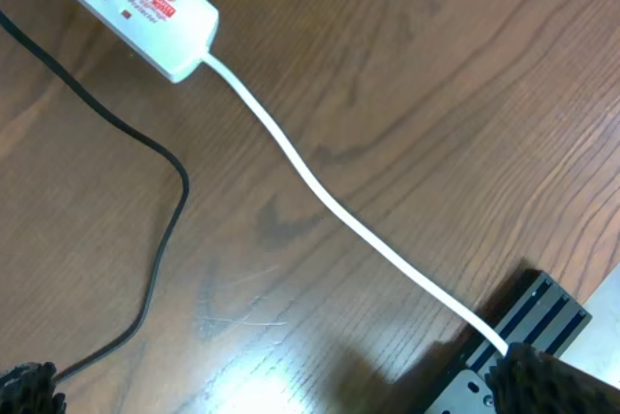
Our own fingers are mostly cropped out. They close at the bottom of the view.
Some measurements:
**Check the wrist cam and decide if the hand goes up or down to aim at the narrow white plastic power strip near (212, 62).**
Looks like up.

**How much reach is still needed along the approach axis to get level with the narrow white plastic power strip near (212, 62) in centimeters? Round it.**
31 cm in the pointing direction.

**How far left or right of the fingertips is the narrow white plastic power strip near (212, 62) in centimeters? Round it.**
That's 4 cm to the left.

